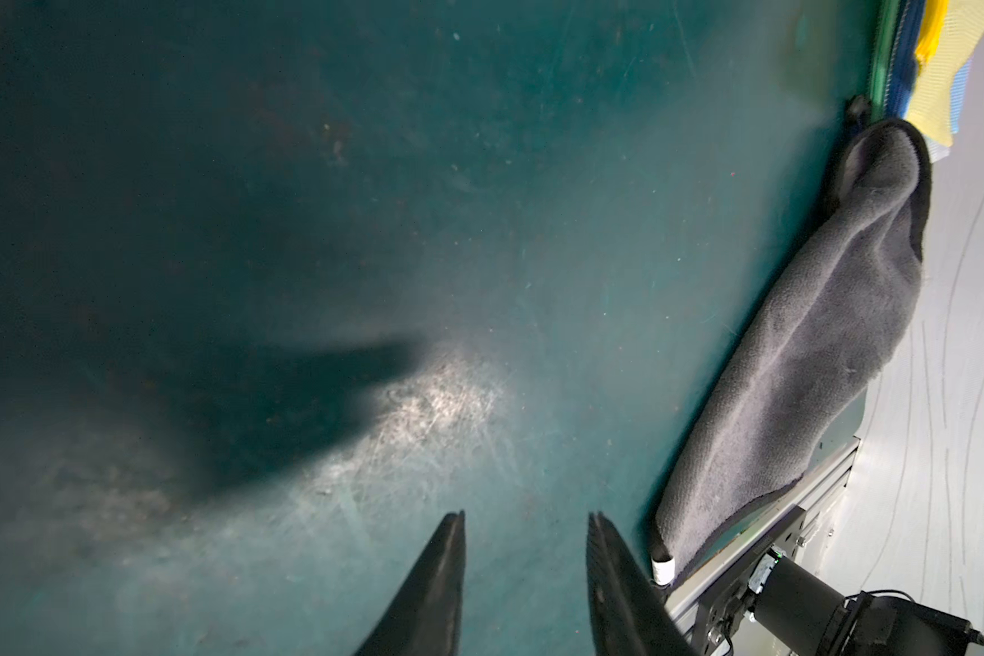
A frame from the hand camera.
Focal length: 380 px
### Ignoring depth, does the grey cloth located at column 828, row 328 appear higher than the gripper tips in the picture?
yes

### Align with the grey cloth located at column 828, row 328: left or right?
right

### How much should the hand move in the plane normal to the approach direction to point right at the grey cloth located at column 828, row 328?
right by 20.6 cm and down by 2.9 cm

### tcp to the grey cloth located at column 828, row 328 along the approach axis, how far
approximately 17.1 cm

